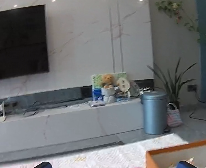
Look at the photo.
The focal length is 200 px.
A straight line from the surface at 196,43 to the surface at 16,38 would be two hundred fifteen centimetres long.
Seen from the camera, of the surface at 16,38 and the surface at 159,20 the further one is the surface at 159,20.
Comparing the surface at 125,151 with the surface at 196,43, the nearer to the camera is the surface at 125,151.
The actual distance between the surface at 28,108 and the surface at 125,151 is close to one hundred fifty-three centimetres.
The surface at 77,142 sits one hundred eighty-one centimetres from the camera.
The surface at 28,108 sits one hundred ninety-five centimetres from the camera.
